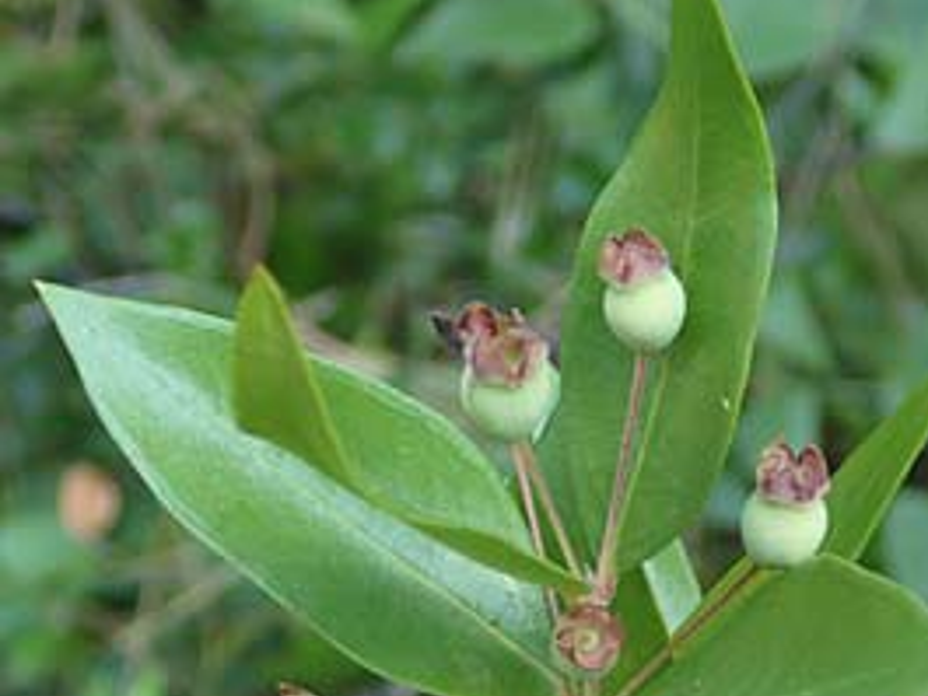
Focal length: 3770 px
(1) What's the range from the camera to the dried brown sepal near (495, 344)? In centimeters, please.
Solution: 24.5 centimeters.
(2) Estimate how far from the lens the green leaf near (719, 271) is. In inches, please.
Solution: 10.0 inches.
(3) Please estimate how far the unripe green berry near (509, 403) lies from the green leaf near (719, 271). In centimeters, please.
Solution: 1.9 centimeters.
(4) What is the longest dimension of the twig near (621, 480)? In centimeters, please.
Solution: 1.7 centimeters.
